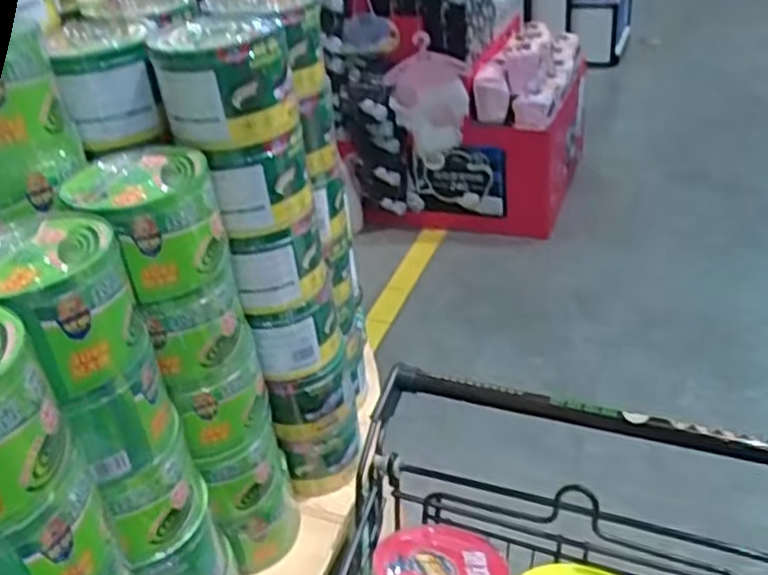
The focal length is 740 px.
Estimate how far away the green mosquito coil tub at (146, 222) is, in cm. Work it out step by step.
Edge pixels: (126, 150), (166, 300)
Real size ≈ 14.8 cm
Size in pixels = √((166 − 126)² + (300 − 150)²) = 155 px
Distance from the camera = focal length × real size / size in pixels = 740 × 14.8 / 155 = 70.7 cm
